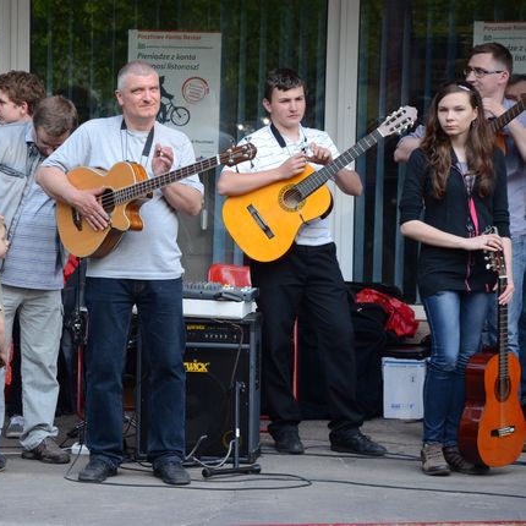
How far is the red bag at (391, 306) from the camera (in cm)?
1449.1
